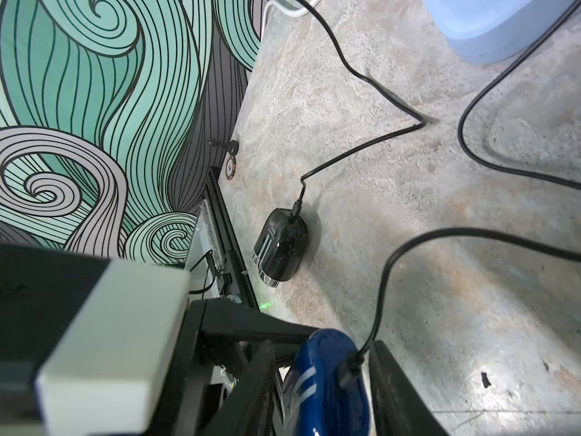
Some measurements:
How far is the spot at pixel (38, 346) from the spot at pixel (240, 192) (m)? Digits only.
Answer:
0.36
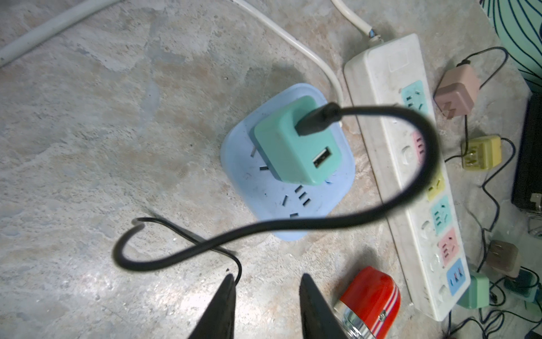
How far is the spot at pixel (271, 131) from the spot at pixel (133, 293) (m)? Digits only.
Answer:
0.14
